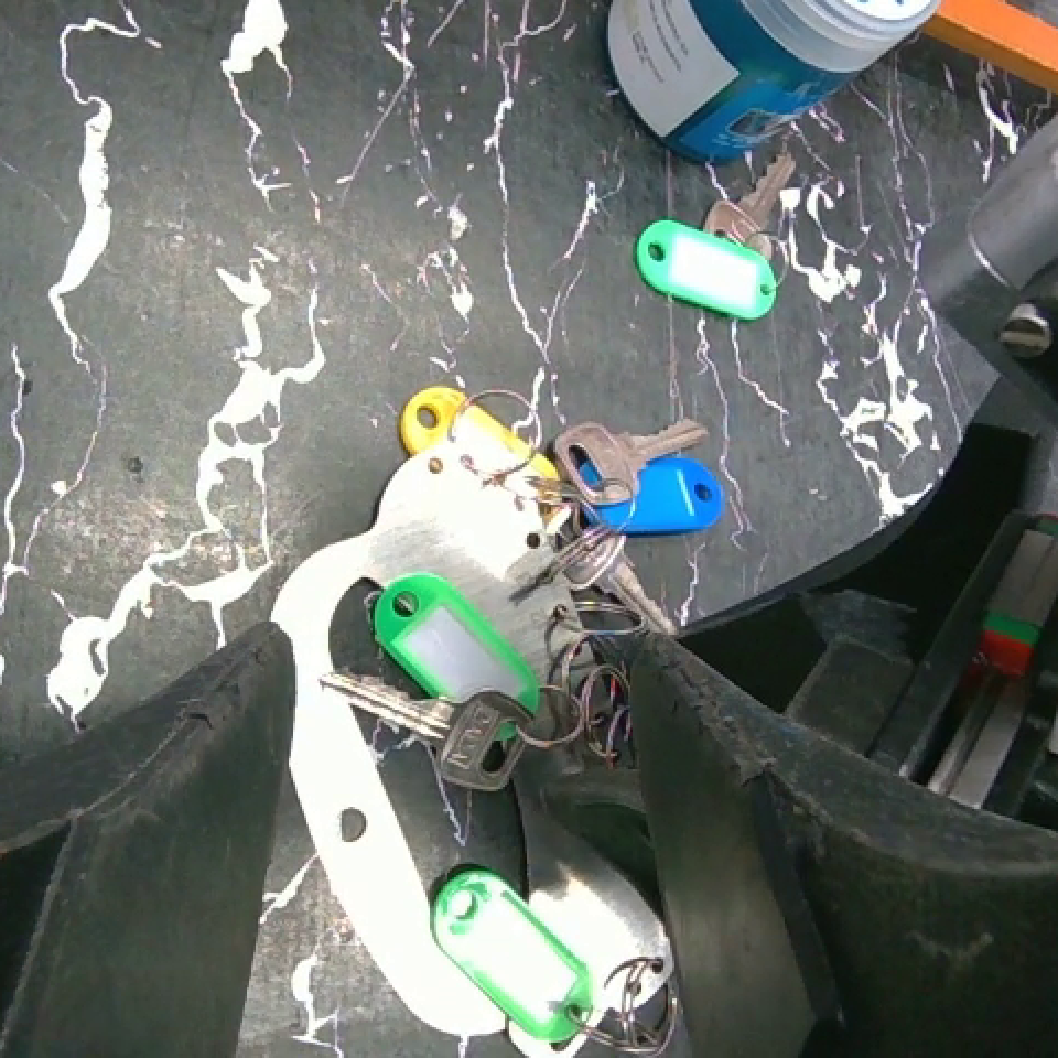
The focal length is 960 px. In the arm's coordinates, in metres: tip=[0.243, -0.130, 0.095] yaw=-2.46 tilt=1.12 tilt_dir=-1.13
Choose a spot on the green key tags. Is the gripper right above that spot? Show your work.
Green key tags: pixel (450, 644)
Where the gripper would land: (313, 672)
Gap right in the image ≈ 0.033 m
Gap up in the image ≈ 0.008 m
Image right, in the arm's axes = (cos(yaw), sin(yaw)) = (cos(-2.46), sin(-2.46)) = (-0.777, -0.630)
Image up, in the arm's axes = (-sin(yaw), cos(yaw)) = (0.630, -0.777)
Move = gap right × image right + gap up × image up = 0.033 × (-0.777, -0.630) + 0.008 × (0.630, -0.777) = (-0.021, -0.027) m
Goal = tip + move = (0.243, -0.130) + (-0.021, -0.027) = (0.222, -0.157) m
Length of the move = √((-0.021)² + (-0.027)²) = 0.034 m
Lined up (within 0.02 m)? 0.034 ≥ 0.02, so no
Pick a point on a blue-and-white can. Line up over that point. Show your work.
Blue-and-white can: pixel (730, 69)
Where the gripper would land: (313, 672)
Gap right in the image ≈ 0.099 m
Gap up in the image ≈ 0.162 m
Image right, in the arm's axes = (cos(yaw), sin(yaw)) = (cos(-2.46), sin(-2.46)) = (-0.777, -0.630)
Image up, in the arm's axes = (-sin(yaw), cos(yaw)) = (0.630, -0.777)
Move = gap right × image right + gap up × image up = 0.099 × (-0.777, -0.630) + 0.162 × (0.630, -0.777) = (0.025, -0.188) m
Goal = tip + move = (0.243, -0.130) + (0.025, -0.188) = (0.268, -0.318) m
Length of the move = √(0.025² + (-0.188)²) = 0.190 m
Already lined up (within 0.02 m)? 0.190 ≥ 0.02, so no
